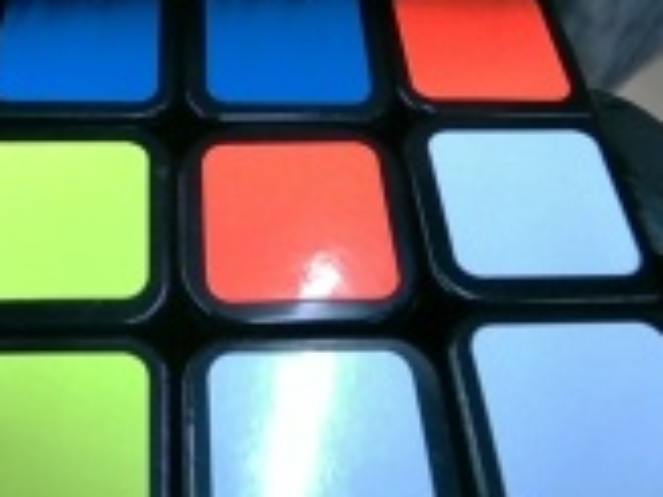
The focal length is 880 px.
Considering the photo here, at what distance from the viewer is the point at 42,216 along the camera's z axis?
0.245ft

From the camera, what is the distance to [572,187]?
0.083 meters

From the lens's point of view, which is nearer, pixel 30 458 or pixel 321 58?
pixel 30 458

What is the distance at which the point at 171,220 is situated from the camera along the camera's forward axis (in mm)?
77

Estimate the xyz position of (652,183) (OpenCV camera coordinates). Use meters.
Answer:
(0.029, -0.006, 0.086)

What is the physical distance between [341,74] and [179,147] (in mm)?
17

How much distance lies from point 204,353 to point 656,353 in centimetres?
3.6

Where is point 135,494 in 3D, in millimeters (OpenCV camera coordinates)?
(-14, 18, 63)

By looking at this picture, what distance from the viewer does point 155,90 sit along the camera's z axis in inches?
3.26

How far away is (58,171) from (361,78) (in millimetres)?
31

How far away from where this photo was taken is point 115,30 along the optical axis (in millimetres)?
86

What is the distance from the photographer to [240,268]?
0.245ft

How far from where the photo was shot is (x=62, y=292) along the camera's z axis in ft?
0.233

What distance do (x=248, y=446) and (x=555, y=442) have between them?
0.023 m

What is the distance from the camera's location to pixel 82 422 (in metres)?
0.066

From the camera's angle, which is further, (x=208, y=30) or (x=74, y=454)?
(x=208, y=30)

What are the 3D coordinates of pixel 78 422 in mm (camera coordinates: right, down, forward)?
(-19, 13, 66)

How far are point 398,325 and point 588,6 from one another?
0.065 metres

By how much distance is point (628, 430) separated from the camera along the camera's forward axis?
0.230 ft

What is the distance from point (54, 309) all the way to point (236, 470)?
2.0 centimetres

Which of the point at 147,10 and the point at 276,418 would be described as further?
the point at 147,10
